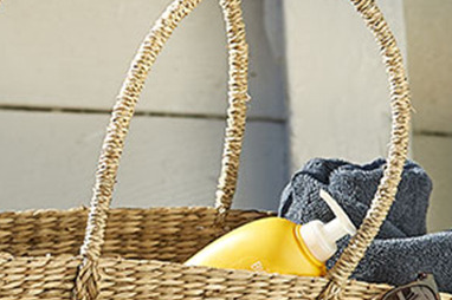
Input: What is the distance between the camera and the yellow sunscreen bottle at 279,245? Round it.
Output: 1.8 m
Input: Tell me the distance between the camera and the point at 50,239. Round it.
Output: 2.0 m
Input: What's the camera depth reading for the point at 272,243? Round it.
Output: 1.8 m
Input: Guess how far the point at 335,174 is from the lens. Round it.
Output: 1.9 m
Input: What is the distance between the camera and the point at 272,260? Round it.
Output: 1.8 m
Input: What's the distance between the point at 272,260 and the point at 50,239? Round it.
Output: 0.3 m
